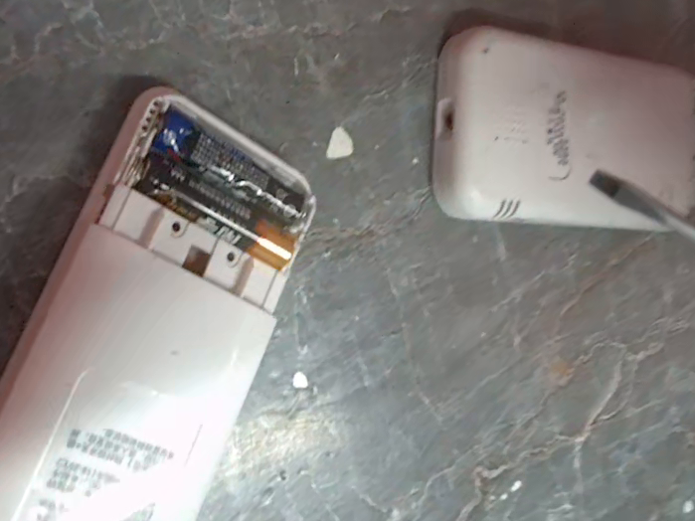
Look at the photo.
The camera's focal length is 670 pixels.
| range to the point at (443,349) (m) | 0.221 |
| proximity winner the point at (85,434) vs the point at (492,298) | point at (85,434) |
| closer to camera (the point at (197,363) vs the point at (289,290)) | point at (197,363) |
